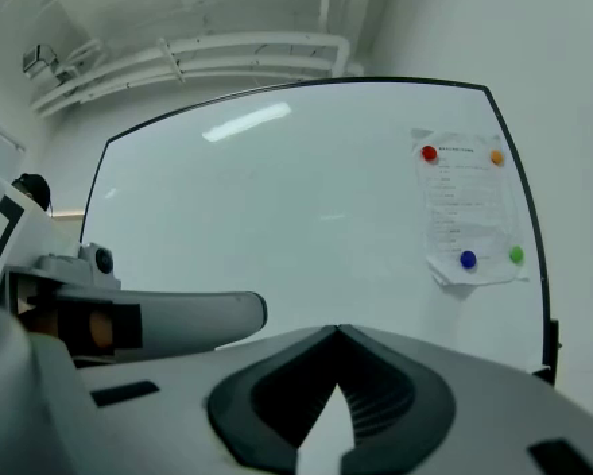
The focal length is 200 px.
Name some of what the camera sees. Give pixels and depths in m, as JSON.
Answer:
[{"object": "green magnet", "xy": [518, 254], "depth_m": 0.232}, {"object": "red magnet", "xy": [429, 153], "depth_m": 0.303}, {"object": "blue magnet", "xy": [468, 259], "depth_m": 0.257}, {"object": "orange magnet", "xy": [497, 159], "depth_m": 0.266}]

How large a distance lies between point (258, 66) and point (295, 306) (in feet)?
5.76

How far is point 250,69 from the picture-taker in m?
1.32

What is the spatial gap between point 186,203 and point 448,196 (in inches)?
19.83

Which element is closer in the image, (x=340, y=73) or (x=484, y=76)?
(x=484, y=76)

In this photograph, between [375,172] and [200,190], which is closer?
[375,172]

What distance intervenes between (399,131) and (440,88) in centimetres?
18.9

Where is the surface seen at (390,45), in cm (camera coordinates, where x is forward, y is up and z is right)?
(114.3, 156.9, 68.4)

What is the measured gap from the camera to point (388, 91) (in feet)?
1.17

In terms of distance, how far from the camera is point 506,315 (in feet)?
0.74

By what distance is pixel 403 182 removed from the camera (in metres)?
0.31

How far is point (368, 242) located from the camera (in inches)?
12.20

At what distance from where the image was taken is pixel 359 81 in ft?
1.24

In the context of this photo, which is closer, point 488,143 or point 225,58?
point 488,143

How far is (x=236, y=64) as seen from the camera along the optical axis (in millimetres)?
1239

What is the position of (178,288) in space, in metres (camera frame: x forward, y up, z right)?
(0.375, -0.097, -0.229)

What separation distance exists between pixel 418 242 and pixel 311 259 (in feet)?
0.58

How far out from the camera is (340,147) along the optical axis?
0.35 meters
